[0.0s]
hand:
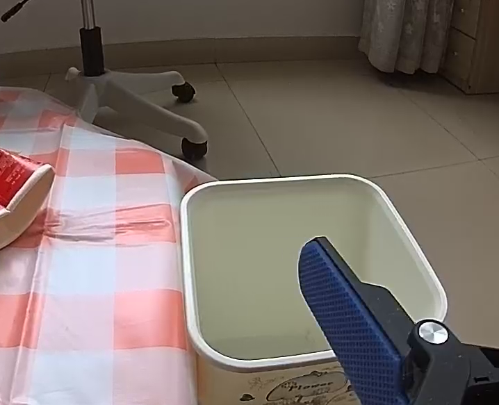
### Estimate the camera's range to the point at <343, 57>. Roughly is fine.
Maybe 1.62 meters.

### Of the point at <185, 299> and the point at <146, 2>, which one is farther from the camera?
The point at <146, 2> is farther.

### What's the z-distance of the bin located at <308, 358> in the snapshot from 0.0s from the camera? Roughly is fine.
The depth is 0.30 meters.

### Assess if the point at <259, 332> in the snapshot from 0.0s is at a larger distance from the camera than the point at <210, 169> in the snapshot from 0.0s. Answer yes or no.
no

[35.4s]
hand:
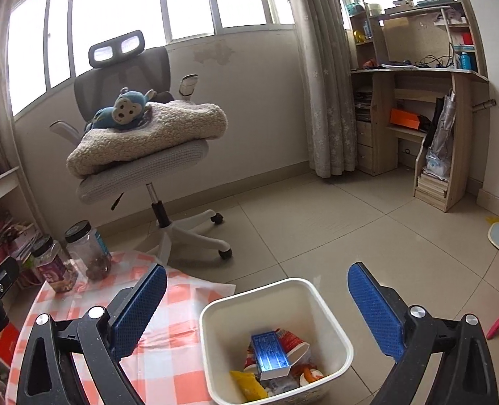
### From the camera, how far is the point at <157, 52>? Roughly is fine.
0.87 meters from the camera.

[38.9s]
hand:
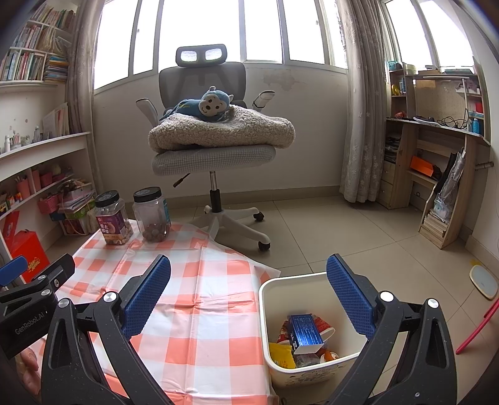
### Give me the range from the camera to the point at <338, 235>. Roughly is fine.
1.00 meters or so.

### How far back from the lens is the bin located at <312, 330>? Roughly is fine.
It's about 0.36 meters away.

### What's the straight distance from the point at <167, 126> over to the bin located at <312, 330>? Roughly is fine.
I'd say 0.75 meters.

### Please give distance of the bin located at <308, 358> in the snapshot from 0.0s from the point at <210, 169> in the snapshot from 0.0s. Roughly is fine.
I get 0.69 meters.

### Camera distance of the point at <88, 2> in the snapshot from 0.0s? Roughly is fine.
The point at <88, 2> in the snapshot from 0.0s sits about 0.82 meters away.

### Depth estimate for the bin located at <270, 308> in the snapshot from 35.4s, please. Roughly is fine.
0.42 meters, roughly.

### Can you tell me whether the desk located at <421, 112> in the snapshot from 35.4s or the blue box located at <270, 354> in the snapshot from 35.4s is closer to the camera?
The blue box.

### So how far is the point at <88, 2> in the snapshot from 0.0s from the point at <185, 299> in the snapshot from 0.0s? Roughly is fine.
Roughly 0.77 meters.

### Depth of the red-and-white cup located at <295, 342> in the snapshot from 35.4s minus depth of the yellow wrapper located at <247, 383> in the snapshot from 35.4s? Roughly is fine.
Approximately 0.08 meters.

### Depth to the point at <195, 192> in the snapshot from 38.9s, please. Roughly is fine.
Around 1.44 meters.

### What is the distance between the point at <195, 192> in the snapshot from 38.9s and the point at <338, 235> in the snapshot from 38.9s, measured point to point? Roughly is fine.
Looks like 1.05 meters.

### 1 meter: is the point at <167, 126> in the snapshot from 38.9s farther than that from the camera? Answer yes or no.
no

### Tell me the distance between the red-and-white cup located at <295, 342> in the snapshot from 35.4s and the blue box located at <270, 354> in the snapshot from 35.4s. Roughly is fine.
~0.07 meters

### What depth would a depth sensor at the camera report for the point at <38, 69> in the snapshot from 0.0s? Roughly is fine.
I'd estimate 1.31 meters.

